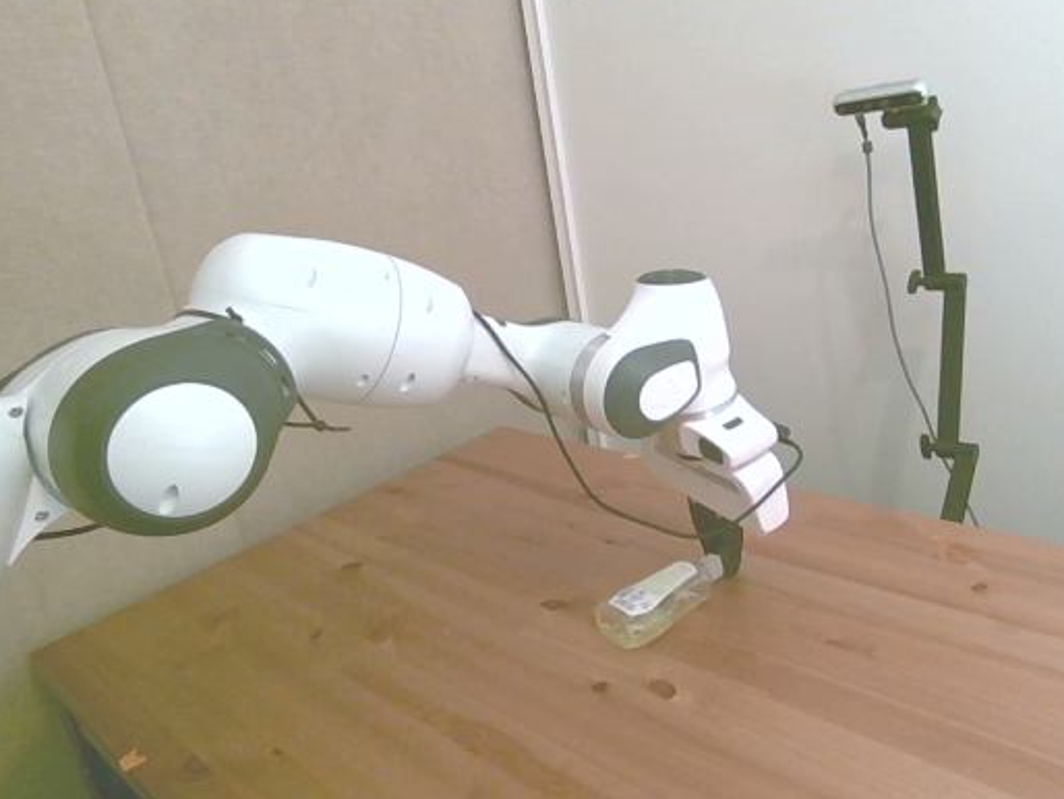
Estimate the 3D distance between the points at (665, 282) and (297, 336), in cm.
34.8
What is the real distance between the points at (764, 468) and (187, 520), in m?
0.504
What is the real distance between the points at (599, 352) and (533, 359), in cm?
8.2
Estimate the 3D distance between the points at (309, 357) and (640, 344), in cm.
29.6
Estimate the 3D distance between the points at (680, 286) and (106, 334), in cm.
44.6
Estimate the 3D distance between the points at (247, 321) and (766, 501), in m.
0.487
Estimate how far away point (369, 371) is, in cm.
53.2
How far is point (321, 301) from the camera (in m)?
0.503
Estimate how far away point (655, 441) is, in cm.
89.7
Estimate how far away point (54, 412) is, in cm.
40.8
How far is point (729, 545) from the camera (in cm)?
85.6
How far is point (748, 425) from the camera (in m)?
0.780
